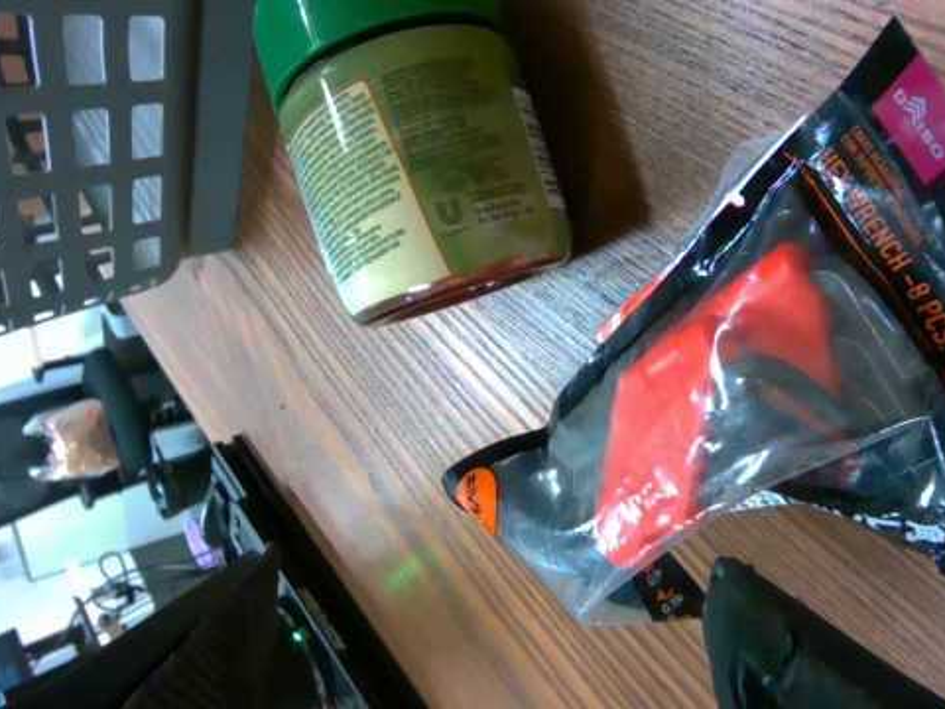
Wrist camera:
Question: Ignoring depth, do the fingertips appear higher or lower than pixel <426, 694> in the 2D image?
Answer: higher

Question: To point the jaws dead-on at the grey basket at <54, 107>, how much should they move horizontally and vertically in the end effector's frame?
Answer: 16.4 centimeters left and 5.7 centimeters up

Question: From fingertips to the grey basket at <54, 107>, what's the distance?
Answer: approximately 25.1 centimeters

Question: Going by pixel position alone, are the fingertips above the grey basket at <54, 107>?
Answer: no

